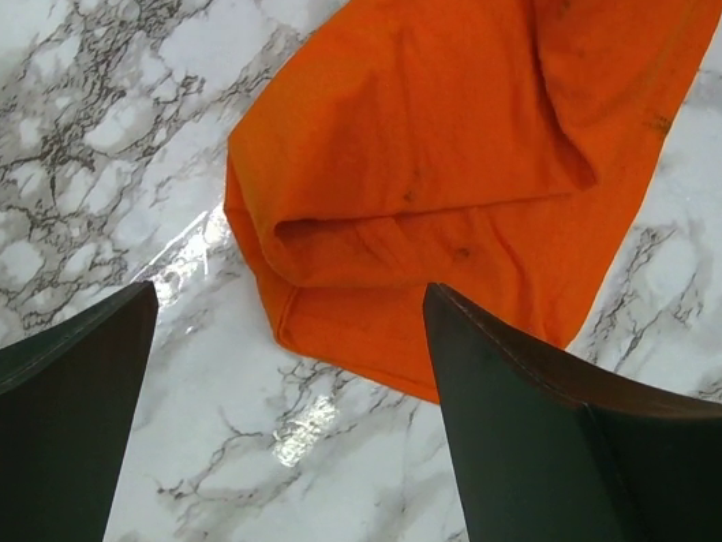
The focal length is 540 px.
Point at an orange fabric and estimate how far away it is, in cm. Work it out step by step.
Position in the image: (461, 135)
Opposite edges: (314, 36), (649, 179)
Size in pixels = sqrt((649 - 314)^2 + (179 - 36)^2) = 364 px
Real size: about 19.5 cm
Distance from the camera = focal length * real size / size in pixels = 540 * 19.5 / 364 = 28.9 cm
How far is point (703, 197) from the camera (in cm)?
29.2
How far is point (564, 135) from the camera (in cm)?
27.8
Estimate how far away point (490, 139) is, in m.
0.278
